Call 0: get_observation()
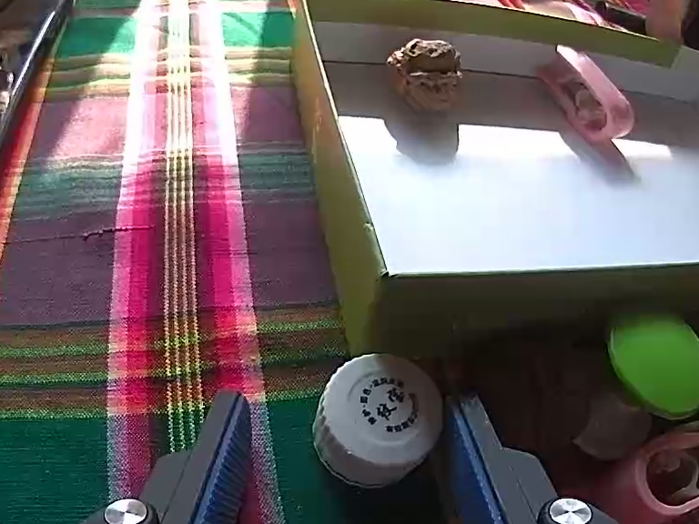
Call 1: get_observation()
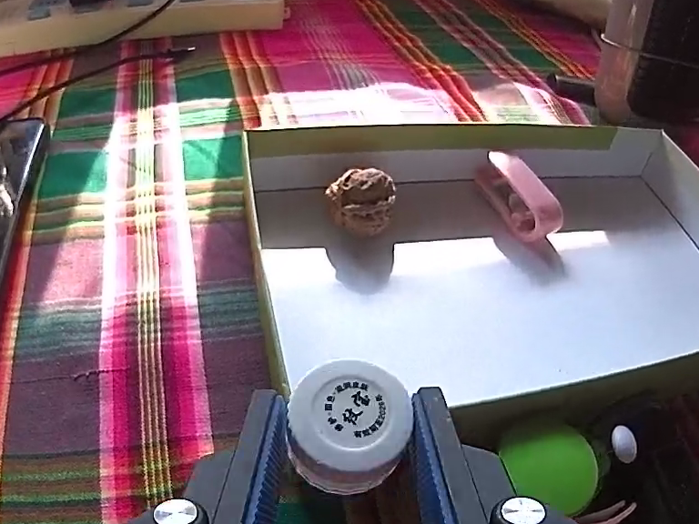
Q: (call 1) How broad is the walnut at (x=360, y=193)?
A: I'd say 28 mm.
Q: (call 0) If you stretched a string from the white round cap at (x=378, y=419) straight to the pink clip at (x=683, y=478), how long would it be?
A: I get 84 mm.
